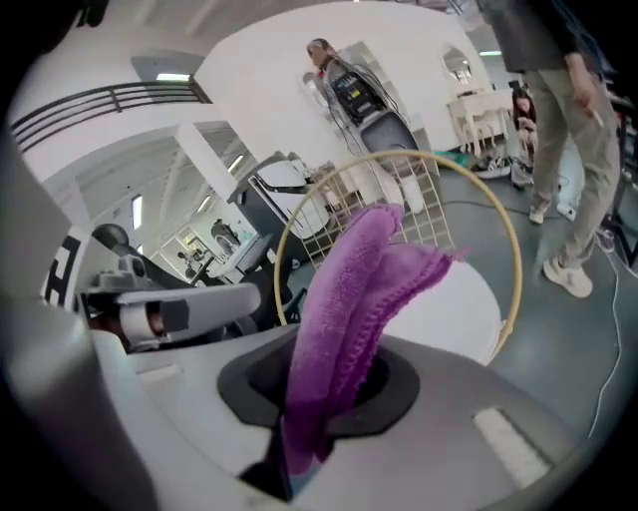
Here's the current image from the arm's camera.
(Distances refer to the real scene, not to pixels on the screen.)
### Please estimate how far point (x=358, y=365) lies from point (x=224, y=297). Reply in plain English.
approx 0.10 meters

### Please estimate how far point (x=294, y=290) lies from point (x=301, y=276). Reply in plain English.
approx 0.17 meters

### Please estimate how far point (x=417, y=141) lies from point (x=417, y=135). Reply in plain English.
approx 0.09 meters

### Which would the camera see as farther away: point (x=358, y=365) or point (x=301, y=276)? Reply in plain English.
Point (x=301, y=276) lies farther out.

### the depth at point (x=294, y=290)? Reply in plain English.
About 1.33 meters.

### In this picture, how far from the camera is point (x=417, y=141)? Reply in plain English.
I'd say 1.36 meters.

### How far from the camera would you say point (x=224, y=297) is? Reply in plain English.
Close to 0.10 meters.

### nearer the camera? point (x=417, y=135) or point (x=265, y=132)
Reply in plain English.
Point (x=417, y=135) is closest.

